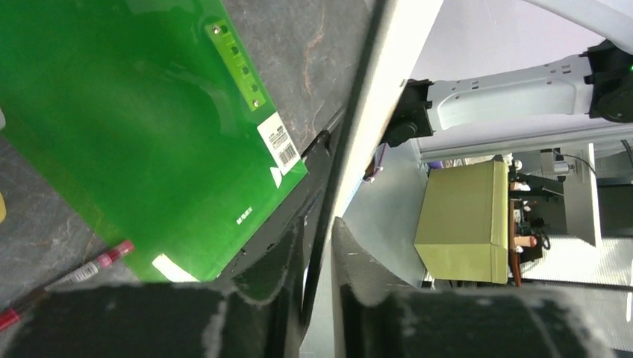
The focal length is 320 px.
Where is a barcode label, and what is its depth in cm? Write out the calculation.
Position in the image: (273, 132)
Edges: (266, 119), (292, 167)
Size in the image = √((292 − 266)² + (167 − 119)²) = 55 px
Physical size ≈ 7.0 cm
Depth = focal length × physical size / size in the image = 320 × 7.0 / 55 = 40.7 cm
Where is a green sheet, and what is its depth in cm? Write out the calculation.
Position in the image: (137, 104)
Edges: (9, 140), (290, 140)
Size in the image = 290 − 9 = 281 px
Physical size ≈ 26.7 cm
Depth = focal length × physical size / size in the image = 320 × 26.7 / 281 = 30.4 cm
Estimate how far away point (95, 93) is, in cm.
25.1
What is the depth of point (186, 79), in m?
0.32
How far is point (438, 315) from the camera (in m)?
0.03
